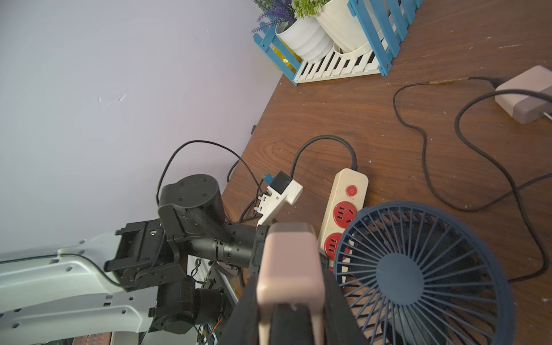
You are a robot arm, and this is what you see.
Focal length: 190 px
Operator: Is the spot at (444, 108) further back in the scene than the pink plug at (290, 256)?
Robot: yes
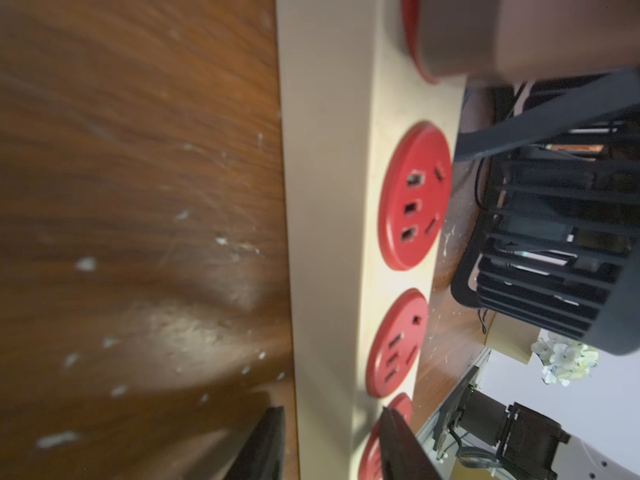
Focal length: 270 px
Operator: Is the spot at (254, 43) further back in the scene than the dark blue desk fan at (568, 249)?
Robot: no
